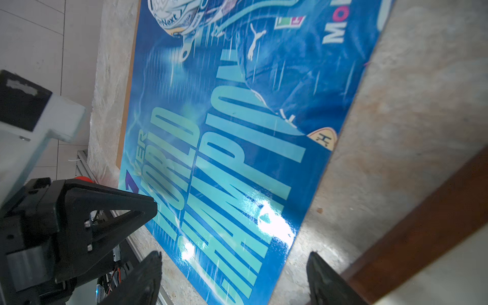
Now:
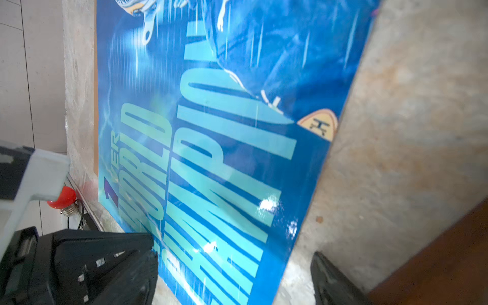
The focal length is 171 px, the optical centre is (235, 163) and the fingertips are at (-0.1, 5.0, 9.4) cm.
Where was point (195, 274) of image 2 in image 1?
[209, 258]
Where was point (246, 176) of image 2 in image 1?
[263, 174]
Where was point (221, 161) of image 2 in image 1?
[242, 161]
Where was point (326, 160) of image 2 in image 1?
[327, 165]
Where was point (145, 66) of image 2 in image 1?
[180, 78]
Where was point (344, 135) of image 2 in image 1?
[342, 147]
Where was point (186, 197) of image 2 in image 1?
[207, 190]
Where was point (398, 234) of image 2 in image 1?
[377, 221]
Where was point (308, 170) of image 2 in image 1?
[313, 172]
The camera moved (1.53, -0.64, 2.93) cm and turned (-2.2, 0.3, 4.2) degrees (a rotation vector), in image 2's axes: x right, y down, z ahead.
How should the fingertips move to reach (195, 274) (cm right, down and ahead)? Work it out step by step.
Match in image 1: (209, 258)
Lens distortion: small
With the camera's turn undone = (209, 258) rotated by (2.2, -0.3, -4.2) degrees = (215, 251)
Disparity in y = 251 − 274 = -23 px
Pixels from centre = 251 − 163 = 88 px
Depth = (focal length × move down − pixels from centre × move ahead) / disparity = (171 × (-0.64) − 88 × 2.93) / (-23) = (-109.44 − 257.84) / (-23) = -367.28 / (-23) = 16.0 cm
Right of the camera ≈ -3.8 cm
Down from the camera ≈ 9.7 cm
Offset = (right, down, depth) − fingertips = (-3.8, 9.7, 16.0) − (-0.1, 5.0, 9.4) = (-3.7, 4.7, 6.6) cm
Is that point where the fingertips would close? no
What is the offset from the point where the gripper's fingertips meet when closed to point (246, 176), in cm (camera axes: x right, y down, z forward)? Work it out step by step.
Match in image 1: (263, 174)
Lens distortion: small
With the camera's turn undone = (263, 174) rotated by (2.2, -0.3, -4.2) degrees = (263, 165)
Disparity in x = 263 − 246 = 17 px
Pixels from centre = 263 − 235 = 28 px
Depth = (focal length × move right − pixels from centre × move ahead) / disparity = (171 × 1.53 − 28 × 2.93) / 17 = (261.63 − 82.04) / 17 = 179.59 / 17 = 10.6 cm
Right of the camera = (x − centre x) × depth / focal length = (246 − 235) × 10.6 / 171 = 0.7 cm
Down from the camera = (y − centre y) × depth / focal length = (176 − 163) × 10.6 / 171 = 0.8 cm
Offset = (right, down, depth) − fingertips = (0.7, 0.8, 10.6) − (-0.1, 5.0, 9.4) = (0.8, -4.2, 1.2) cm
Is that point where the fingertips would close? no
